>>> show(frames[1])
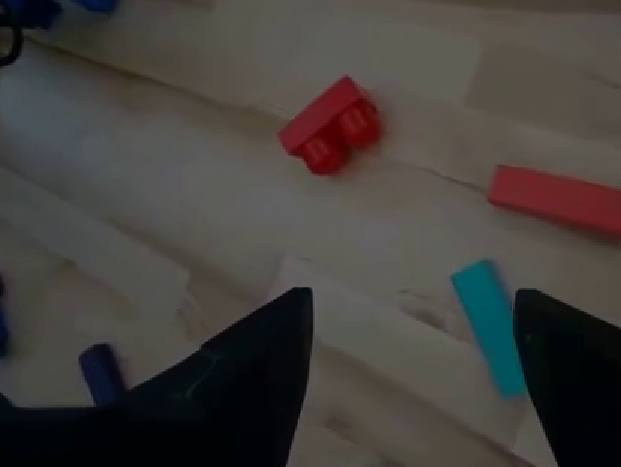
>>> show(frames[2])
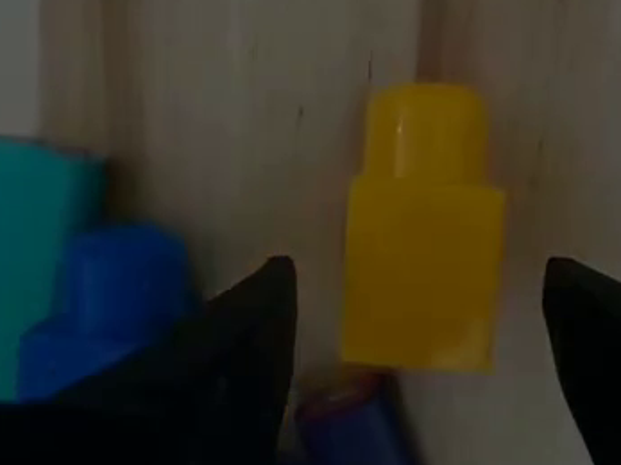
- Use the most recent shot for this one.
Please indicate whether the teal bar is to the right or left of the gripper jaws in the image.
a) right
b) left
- b) left
